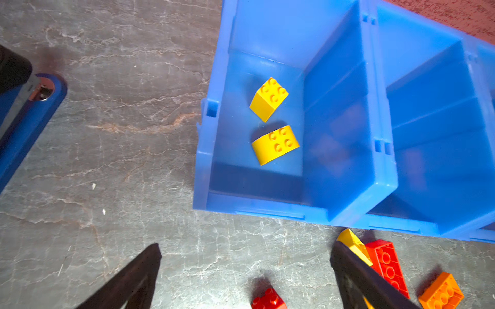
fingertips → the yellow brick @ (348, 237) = 19.8 cm
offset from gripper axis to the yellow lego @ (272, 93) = 3.7 cm right, 5.2 cm up
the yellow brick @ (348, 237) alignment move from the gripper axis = 13.6 cm right, 10.7 cm down
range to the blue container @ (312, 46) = 24.8 cm
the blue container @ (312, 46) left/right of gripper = Right
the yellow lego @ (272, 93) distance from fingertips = 17.9 cm
